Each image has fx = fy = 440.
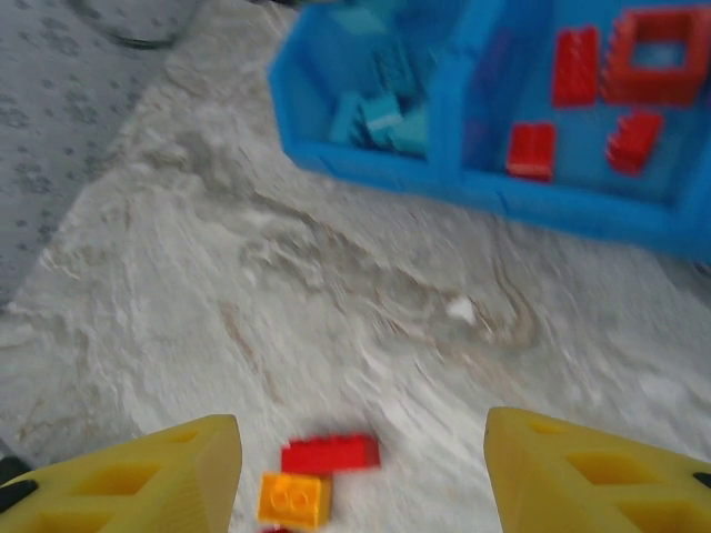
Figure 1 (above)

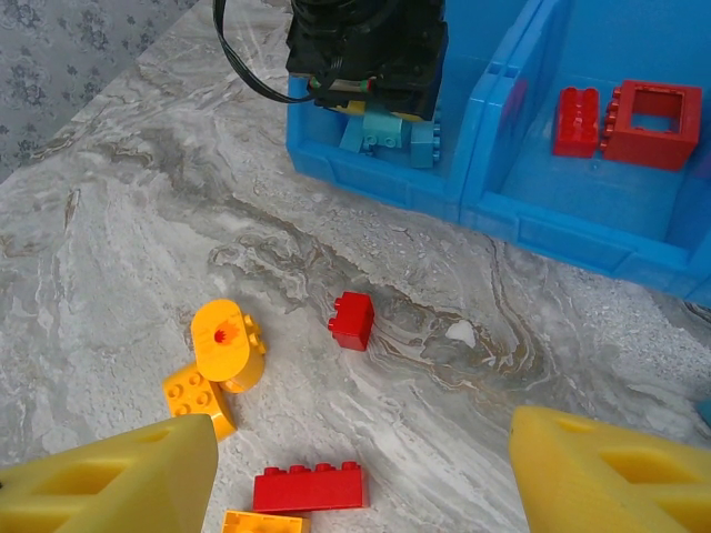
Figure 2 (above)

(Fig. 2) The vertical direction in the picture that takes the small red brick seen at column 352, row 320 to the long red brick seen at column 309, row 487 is down.
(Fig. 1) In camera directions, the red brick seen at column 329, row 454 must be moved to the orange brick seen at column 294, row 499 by 0.025 m left, 0.035 m down and 0.007 m forward.
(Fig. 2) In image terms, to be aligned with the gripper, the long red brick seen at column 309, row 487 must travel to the right.
